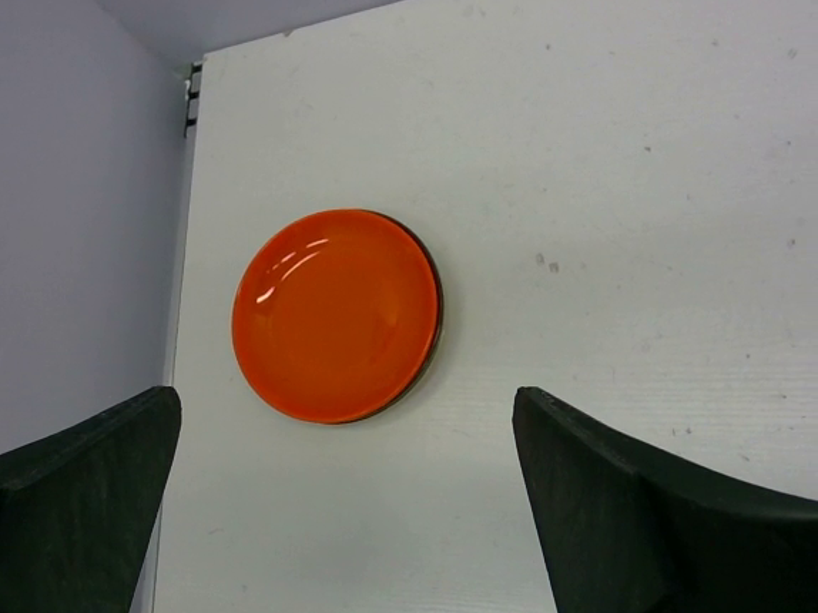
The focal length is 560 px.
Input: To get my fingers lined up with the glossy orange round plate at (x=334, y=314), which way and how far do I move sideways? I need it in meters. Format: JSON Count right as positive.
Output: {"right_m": -0.017}
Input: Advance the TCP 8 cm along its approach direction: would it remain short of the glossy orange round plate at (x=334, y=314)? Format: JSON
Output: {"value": true}
